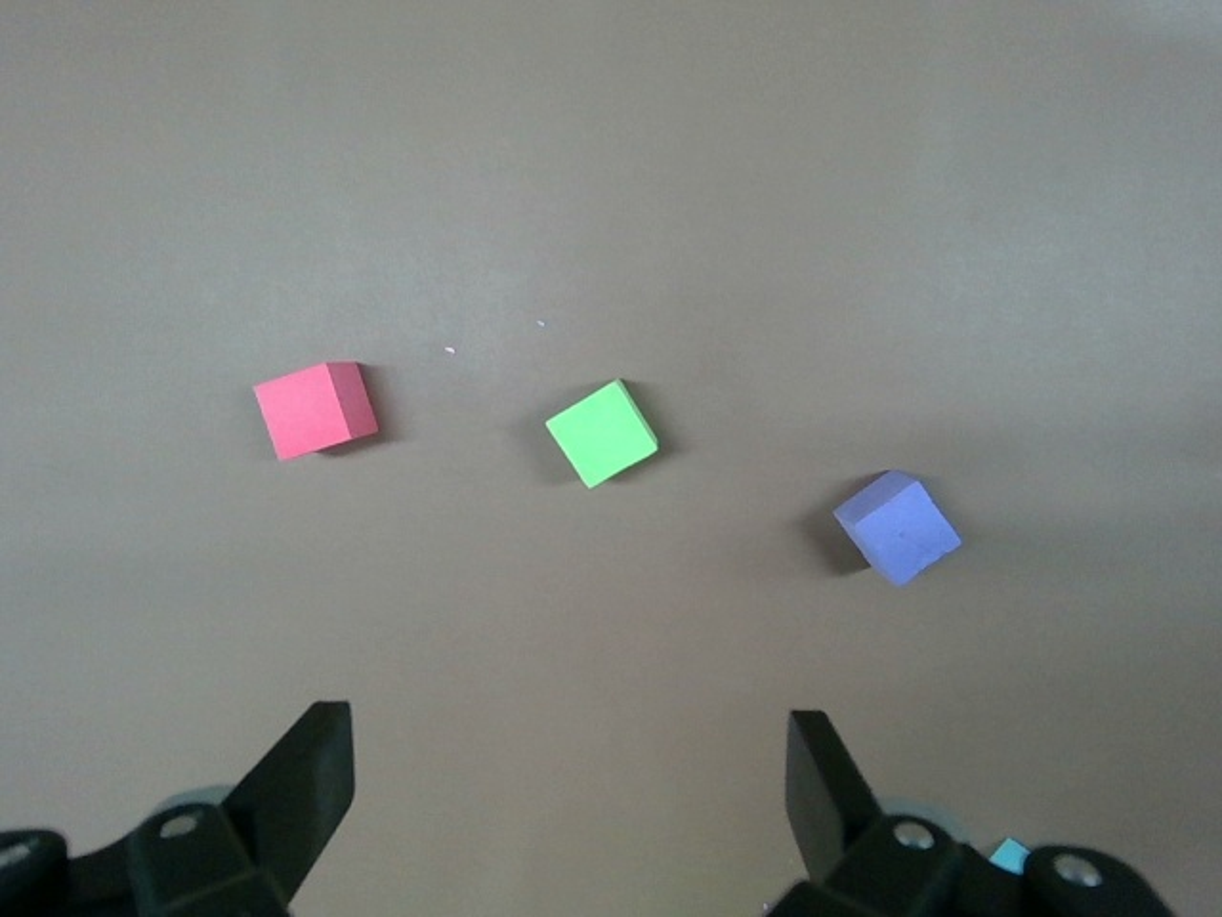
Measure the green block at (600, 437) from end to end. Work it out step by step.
True size: about 6.5 cm
Edges: (567, 458), (642, 412)
Apparent size = sqrt((642 - 567)^2 + (458 - 412)^2) = 88 px
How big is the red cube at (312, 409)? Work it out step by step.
True size: about 7.8 cm
Edges: (266, 424), (366, 393)
Apparent size = sqrt((366 - 266)^2 + (424 - 393)^2) = 105 px
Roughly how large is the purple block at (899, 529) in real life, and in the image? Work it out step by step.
True size: about 7.4 cm
Edges: (868, 486), (926, 566)
Apparent size = sqrt((926 - 868)^2 + (566 - 486)^2) = 99 px
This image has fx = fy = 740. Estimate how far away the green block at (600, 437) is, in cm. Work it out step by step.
Distance from the camera = focal length * true size / apparent size = 740 * 6.5 / 88 = 54.7 cm
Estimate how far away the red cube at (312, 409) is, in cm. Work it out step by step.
Distance from the camera = focal length * true size / apparent size = 740 * 7.8 / 105 = 55.0 cm
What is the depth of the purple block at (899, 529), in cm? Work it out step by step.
Distance from the camera = focal length * true size / apparent size = 740 * 7.4 / 99 = 55.3 cm
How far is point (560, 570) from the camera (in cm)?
61.9
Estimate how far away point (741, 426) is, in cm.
59.8
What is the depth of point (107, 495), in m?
0.628
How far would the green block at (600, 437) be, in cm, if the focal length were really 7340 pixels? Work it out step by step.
Distance from the camera = focal length * true size / apparent size = 7340 * 6.5 / 88 = 542.2 cm
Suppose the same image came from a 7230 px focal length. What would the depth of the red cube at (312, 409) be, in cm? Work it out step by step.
Distance from the camera = focal length * true size / apparent size = 7230 * 7.8 / 105 = 537.1 cm
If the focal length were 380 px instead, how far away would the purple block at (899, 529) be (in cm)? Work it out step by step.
Distance from the camera = focal length * true size / apparent size = 380 * 7.4 / 99 = 28.4 cm
